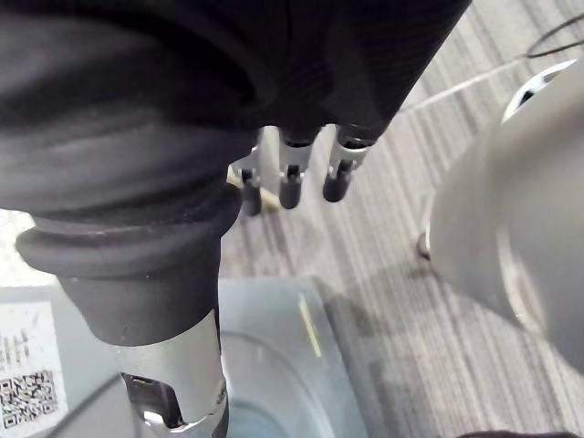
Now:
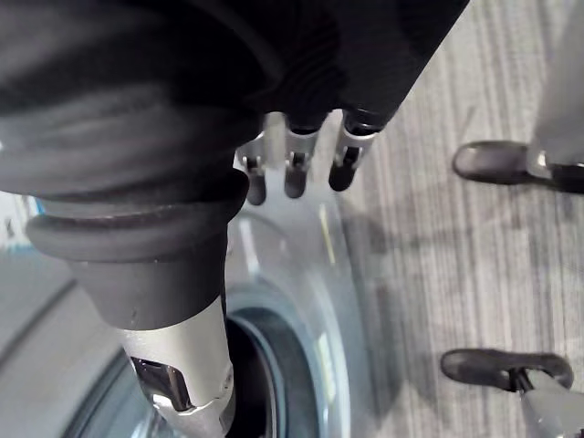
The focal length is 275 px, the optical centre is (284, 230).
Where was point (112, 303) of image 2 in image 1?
on the gripper
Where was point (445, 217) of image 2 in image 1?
[424, 294]
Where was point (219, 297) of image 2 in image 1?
on the gripper
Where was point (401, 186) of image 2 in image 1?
[375, 267]
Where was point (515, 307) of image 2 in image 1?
[513, 384]
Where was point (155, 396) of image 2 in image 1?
on the gripper
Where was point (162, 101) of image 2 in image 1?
on the gripper
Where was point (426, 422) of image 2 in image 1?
out of view
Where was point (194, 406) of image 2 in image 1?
on the gripper
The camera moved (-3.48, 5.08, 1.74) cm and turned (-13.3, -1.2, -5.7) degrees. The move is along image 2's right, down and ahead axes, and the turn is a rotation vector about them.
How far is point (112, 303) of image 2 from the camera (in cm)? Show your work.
Match in image 1: it moves with the camera, so can't triangulate
Depth: about 5.9 cm
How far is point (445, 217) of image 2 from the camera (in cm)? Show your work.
Match in image 1: (424, 294)
Lens distortion: small
With the camera's turn undone = (424, 294) rotated by (13.3, 1.2, 5.7) degrees = (423, 243)
Disparity in y = 243 - 217 = 26 px
Pixels from centre = 243 - 230 = 13 px
Depth = (focal length * move down - pixels from centre * move ahead) / disparity = (275 * 5.08 - 13 * 1.74) / 26 = (1397 - 22.62) / 26 = 1374.38 / 26 = 52.9 cm
